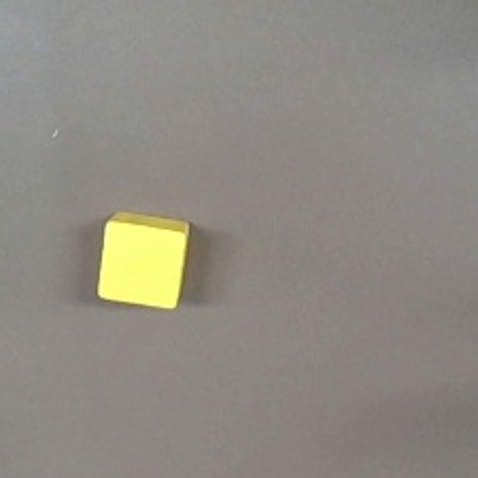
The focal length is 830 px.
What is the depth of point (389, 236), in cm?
55.5
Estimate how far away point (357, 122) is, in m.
0.54
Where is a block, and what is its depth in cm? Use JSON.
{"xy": [143, 245], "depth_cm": 50.4}
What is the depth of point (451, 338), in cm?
57.3
